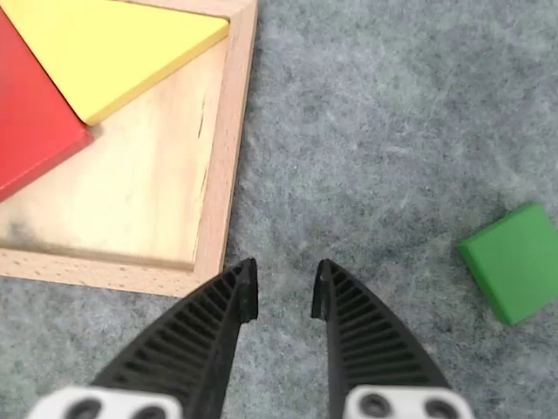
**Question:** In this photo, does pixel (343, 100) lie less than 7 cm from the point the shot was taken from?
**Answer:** no

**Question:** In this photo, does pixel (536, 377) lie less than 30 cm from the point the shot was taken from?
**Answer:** yes

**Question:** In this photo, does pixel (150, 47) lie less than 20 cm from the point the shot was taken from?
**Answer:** yes

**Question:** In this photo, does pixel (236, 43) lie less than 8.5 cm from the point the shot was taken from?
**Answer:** no

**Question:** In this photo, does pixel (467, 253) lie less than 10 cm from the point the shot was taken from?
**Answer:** no

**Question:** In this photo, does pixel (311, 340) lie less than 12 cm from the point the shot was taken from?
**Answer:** no

